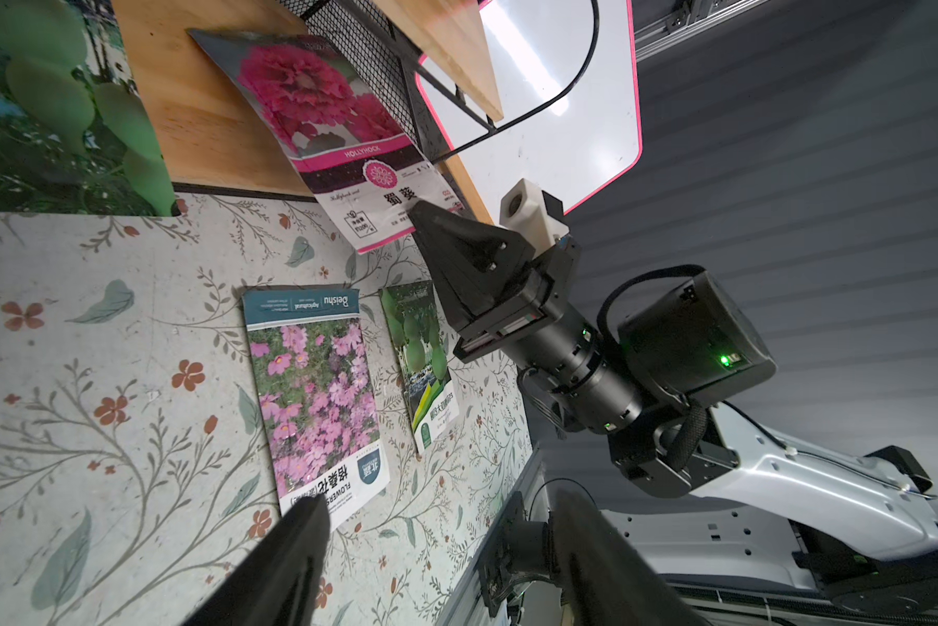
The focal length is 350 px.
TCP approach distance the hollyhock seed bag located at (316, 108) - 232 millimeters
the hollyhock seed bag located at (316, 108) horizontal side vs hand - left
